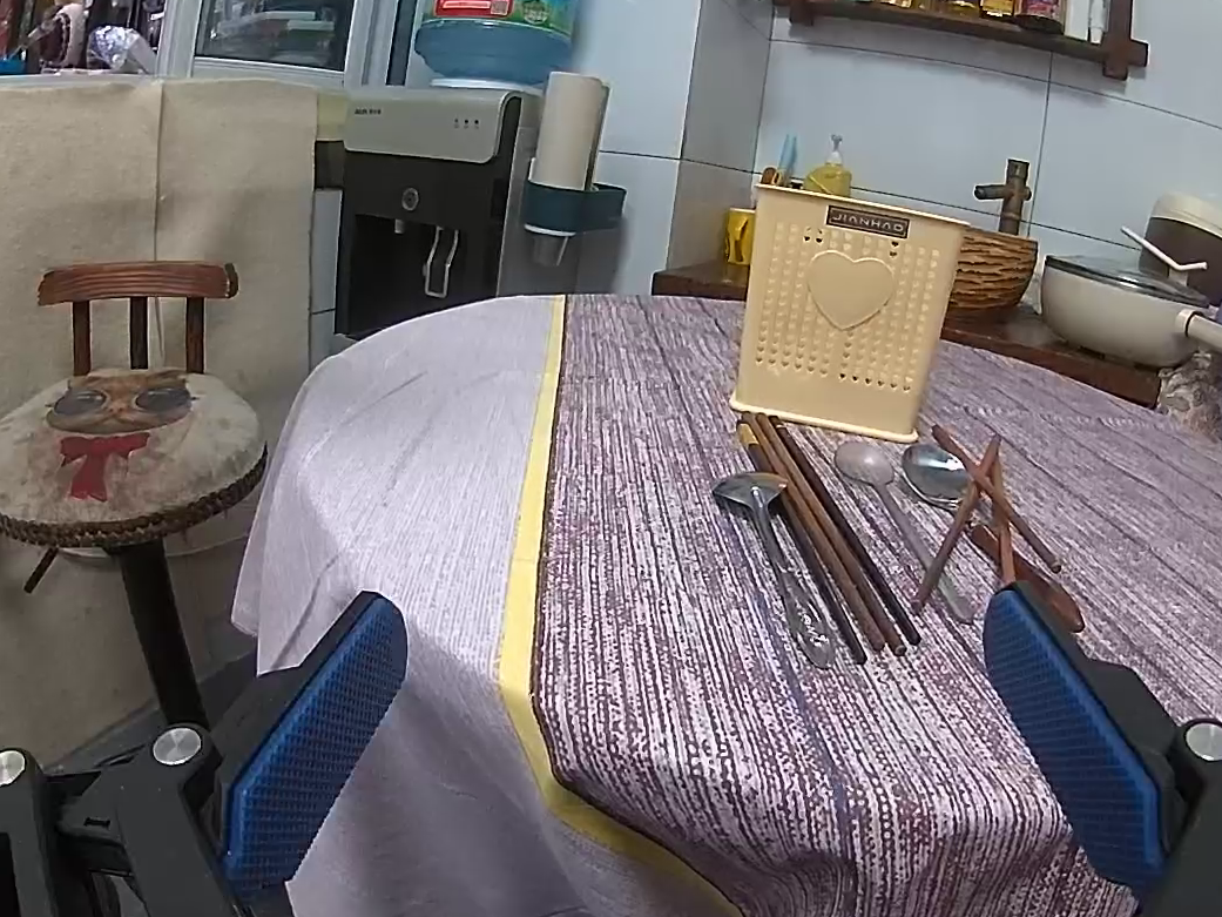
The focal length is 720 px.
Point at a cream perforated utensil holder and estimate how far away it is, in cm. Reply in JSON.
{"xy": [845, 302], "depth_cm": 45.9}
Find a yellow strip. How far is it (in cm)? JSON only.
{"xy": [526, 555], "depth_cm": 27.8}
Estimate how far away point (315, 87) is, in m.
0.95
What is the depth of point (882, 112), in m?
1.36
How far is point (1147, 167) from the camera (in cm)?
119.3
